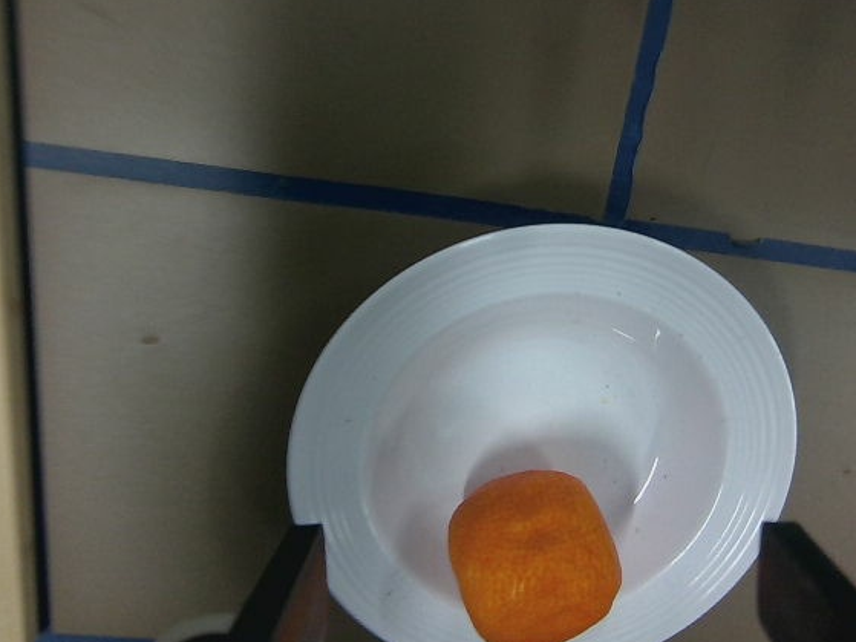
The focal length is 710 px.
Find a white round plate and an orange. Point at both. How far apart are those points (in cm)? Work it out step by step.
White round plate: pixel (579, 350), depth ≈ 33.9 cm
Orange: pixel (532, 546), depth ≈ 29.6 cm
Offset across the image ≈ 8.2 cm
Depth offset = 33.9 - 29.6 = 4.3 cm
Straight-line distance = √(offset across the image² + depth offset²) = √(8.2² + 4.3²) = 9.3 cm
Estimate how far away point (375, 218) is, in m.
0.330
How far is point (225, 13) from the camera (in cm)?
30.2
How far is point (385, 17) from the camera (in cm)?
31.0
